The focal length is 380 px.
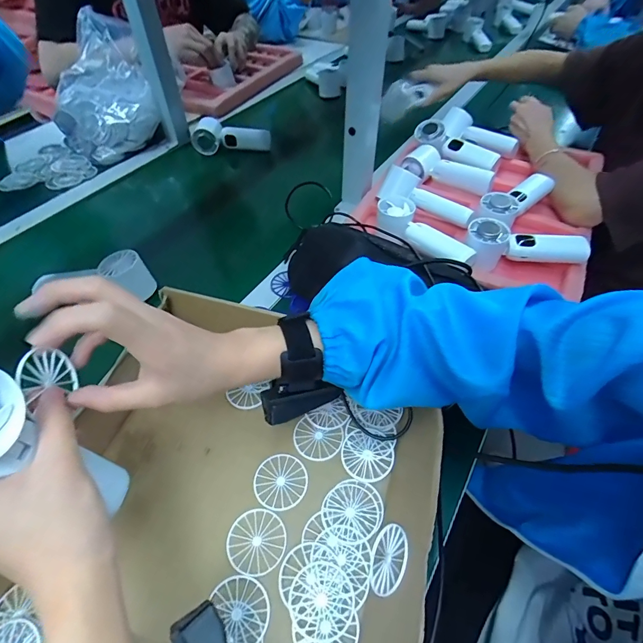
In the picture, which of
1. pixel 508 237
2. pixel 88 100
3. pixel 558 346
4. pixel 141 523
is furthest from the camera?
pixel 88 100

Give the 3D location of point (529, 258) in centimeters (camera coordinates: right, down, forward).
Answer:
(28.3, -8.5, 52.0)

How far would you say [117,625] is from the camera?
0.202 m

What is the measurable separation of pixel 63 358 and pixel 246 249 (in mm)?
760

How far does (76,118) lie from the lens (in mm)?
766

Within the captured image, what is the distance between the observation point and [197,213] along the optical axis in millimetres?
927

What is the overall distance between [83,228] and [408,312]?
769 millimetres

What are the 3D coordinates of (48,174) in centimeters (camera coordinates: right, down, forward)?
(-51.7, -27.9, 72.5)

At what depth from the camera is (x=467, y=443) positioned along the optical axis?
35.8 centimetres

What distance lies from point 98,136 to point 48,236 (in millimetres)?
221

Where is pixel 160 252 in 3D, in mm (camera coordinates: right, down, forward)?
(-378, -162, 896)

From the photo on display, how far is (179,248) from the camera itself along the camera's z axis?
922mm

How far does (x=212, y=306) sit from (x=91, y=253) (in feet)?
1.829

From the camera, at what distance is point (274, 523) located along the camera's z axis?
1.130ft

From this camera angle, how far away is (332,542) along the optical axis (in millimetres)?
329

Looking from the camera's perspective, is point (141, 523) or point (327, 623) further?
point (141, 523)

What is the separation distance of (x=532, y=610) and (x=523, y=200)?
0.522 meters

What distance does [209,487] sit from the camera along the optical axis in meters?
0.369

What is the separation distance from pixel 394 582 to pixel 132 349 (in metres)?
0.254

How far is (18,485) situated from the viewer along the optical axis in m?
0.206

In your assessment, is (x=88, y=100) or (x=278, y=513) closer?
(x=278, y=513)

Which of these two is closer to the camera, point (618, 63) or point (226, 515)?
point (226, 515)

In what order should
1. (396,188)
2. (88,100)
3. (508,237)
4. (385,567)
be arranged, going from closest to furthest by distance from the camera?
1. (385,567)
2. (508,237)
3. (396,188)
4. (88,100)
